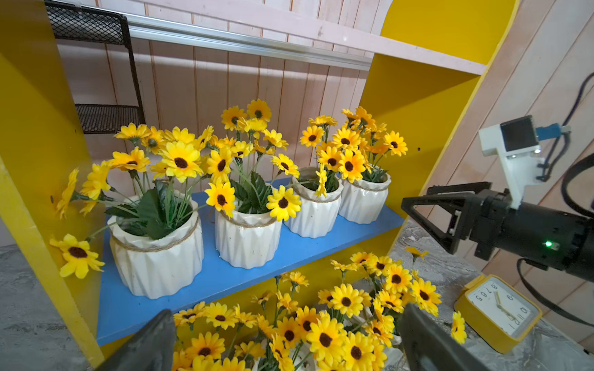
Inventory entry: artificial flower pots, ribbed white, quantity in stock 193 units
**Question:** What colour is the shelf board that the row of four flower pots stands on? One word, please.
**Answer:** Blue

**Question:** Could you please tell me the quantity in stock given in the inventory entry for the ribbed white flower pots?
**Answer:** The entry gives a quantity in stock of 193 units.

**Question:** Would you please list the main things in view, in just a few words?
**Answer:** Potted flowers, shelves, clock, robot gripper, black mesh rack

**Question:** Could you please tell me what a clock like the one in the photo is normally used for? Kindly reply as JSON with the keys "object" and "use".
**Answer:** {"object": "clock", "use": "telling the time"}

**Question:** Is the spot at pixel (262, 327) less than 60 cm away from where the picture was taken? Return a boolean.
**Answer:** true

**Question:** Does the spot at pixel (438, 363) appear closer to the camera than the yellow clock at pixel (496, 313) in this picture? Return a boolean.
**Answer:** true

